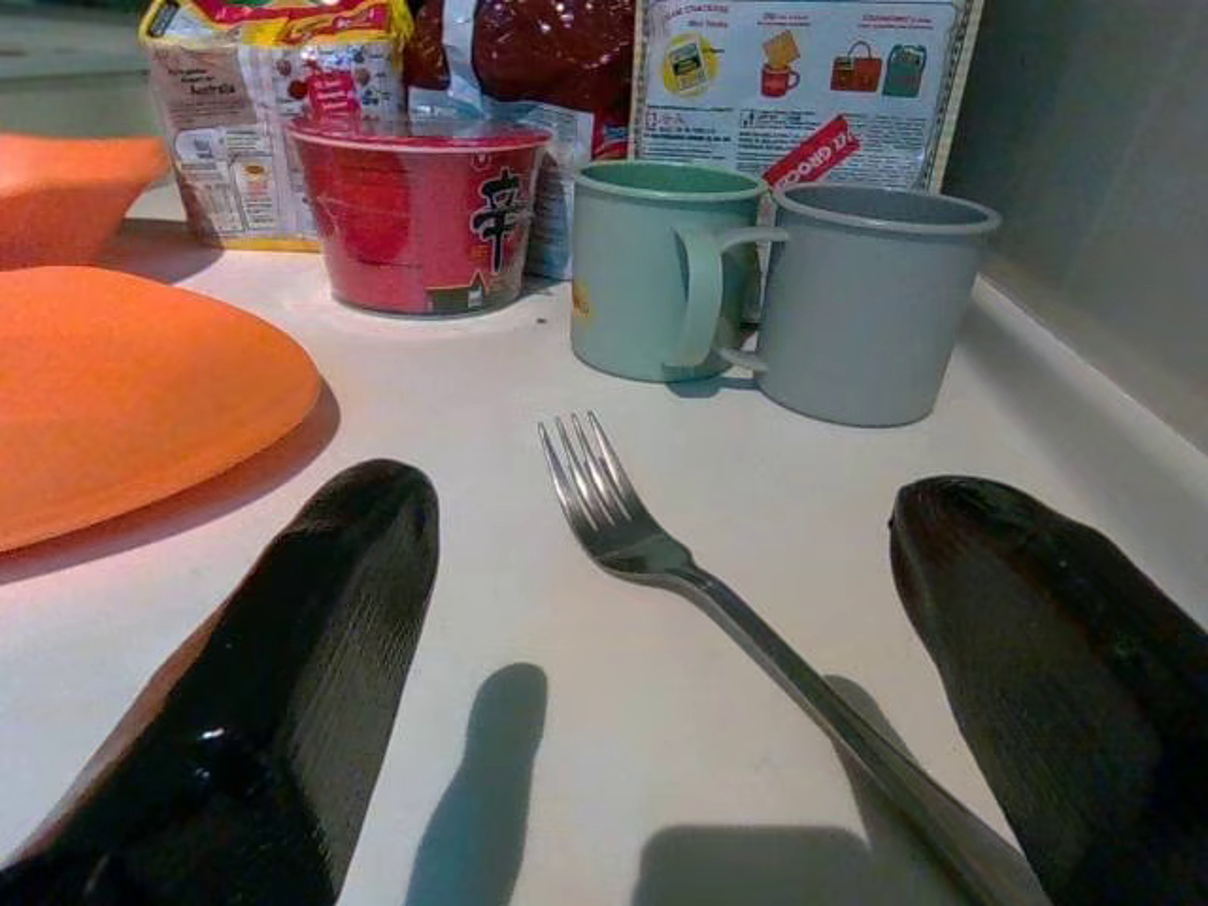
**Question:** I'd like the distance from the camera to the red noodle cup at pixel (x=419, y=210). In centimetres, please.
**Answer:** 36.3 centimetres.

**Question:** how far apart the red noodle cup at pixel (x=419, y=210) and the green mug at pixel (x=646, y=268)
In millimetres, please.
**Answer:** 122 millimetres.

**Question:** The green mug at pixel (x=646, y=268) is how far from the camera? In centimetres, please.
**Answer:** 31.3 centimetres.

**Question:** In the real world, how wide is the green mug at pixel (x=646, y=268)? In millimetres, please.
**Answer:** 82 millimetres.

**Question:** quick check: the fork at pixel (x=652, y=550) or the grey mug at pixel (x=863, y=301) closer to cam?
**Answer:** The fork.

